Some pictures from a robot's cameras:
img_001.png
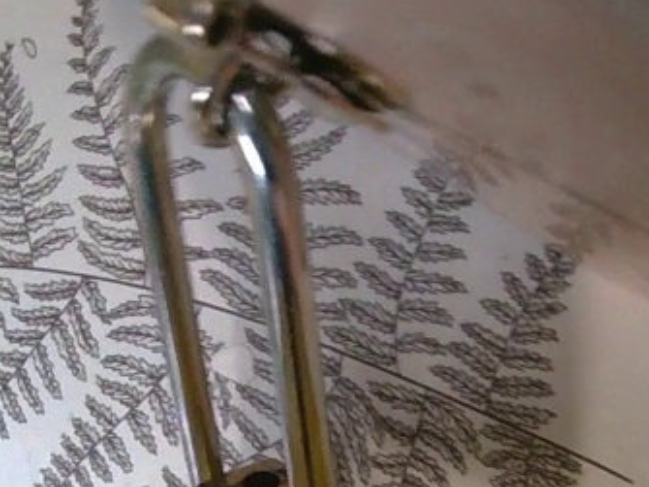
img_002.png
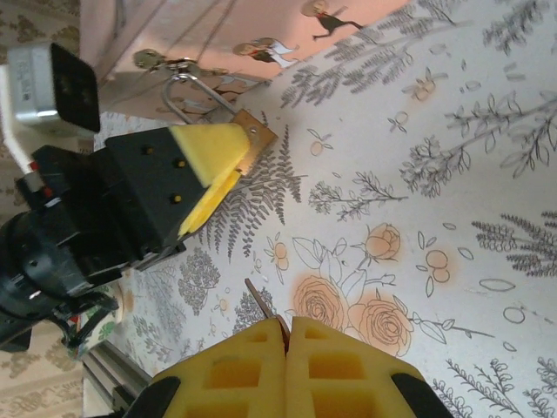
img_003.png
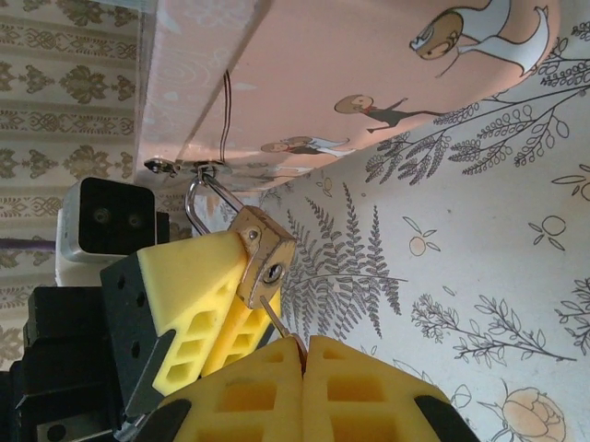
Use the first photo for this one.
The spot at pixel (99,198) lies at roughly 13.0 cm from the camera.
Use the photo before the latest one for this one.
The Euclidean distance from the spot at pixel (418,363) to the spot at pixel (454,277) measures 4.2 cm.
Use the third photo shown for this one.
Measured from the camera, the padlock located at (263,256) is 12.4 cm away.
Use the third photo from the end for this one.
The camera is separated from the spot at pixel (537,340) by 9.9 cm.
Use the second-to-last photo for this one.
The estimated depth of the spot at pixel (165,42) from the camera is 16.8 cm.
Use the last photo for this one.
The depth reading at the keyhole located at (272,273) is 12.8 cm.
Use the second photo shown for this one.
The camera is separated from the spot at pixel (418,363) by 14.5 cm.
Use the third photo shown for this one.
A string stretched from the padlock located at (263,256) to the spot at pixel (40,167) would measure 62.6 cm.
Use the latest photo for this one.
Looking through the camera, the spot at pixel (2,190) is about 56.0 cm away.
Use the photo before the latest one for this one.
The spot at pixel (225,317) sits 25.9 cm from the camera.
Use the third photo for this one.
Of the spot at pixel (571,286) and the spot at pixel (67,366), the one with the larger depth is the spot at pixel (67,366).
